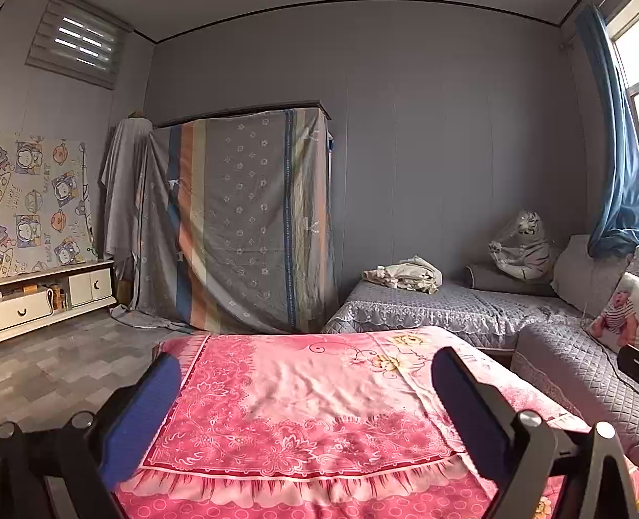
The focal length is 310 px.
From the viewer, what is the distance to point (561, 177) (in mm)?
1997

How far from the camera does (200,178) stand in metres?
2.166

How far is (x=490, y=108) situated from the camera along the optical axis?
209.7cm

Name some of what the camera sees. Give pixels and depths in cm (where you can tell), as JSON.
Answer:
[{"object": "sheet-covered wardrobe", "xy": [233, 221], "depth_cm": 213.4}, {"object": "pink floral cloth", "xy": [305, 393], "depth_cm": 51.1}, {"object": "white TV cabinet", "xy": [15, 306]}]

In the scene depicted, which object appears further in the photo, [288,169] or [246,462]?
[288,169]

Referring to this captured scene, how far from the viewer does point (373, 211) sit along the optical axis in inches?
95.27

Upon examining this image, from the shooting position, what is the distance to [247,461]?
33.0cm

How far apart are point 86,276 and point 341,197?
229.1 cm

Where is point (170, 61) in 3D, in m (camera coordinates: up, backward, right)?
(2.227, -2.694, -1.633)

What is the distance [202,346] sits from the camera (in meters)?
0.678

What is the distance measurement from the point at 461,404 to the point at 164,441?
0.406m

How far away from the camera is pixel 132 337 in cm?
194.9

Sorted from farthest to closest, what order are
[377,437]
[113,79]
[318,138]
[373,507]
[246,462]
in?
[113,79], [318,138], [377,437], [246,462], [373,507]

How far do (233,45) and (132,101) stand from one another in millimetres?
1234

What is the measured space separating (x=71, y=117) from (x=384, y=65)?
9.156 ft

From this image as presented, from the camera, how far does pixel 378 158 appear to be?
2364 mm

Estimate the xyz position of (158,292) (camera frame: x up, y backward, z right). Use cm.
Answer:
(-26.9, -234.9, -133.2)

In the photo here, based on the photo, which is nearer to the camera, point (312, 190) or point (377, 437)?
point (377, 437)
